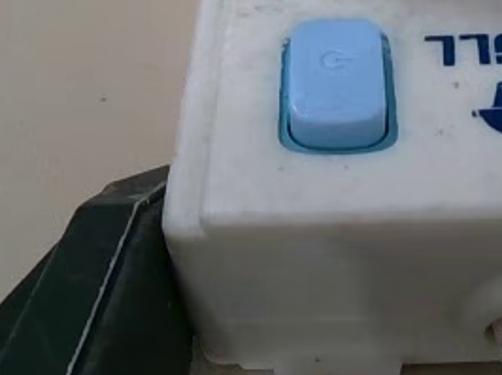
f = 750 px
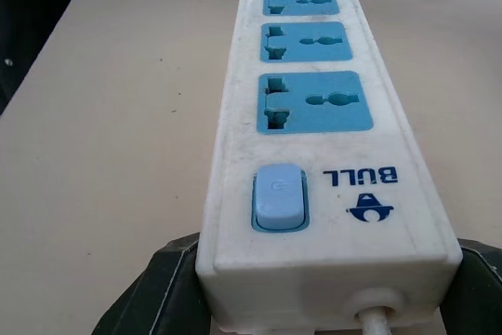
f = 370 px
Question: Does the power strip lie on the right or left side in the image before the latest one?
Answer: Right.

